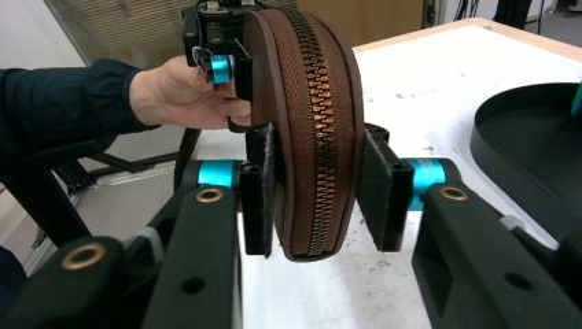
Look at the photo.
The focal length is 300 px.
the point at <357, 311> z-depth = 19.6cm
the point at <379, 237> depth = 9.3cm
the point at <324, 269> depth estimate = 22.4cm
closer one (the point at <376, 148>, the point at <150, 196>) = the point at <376, 148>
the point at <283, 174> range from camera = 10.6cm
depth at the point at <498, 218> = 7.1cm
